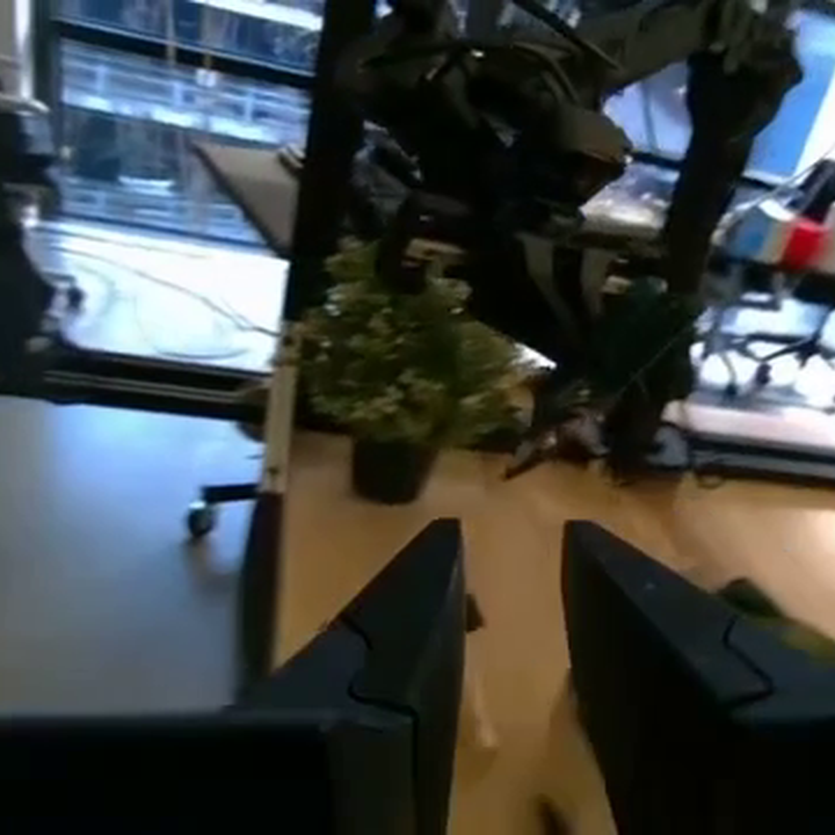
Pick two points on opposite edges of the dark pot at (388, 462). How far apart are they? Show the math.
True size ~ 6.4 cm
Edge pixels: (350, 469), (426, 476)
Apparent size = sqrt((426 - 350)**2 + (476 - 469)**2) = 76 px
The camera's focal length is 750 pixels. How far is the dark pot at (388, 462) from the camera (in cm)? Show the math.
Depth = focal length * true size / apparent size = 750 * 6.4 / 76 = 63.2 cm
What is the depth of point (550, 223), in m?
0.42
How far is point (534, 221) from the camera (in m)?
0.41
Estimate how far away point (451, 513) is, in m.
0.64
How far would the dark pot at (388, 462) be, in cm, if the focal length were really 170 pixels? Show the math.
Depth = focal length * true size / apparent size = 170 * 6.4 / 76 = 14.3 cm
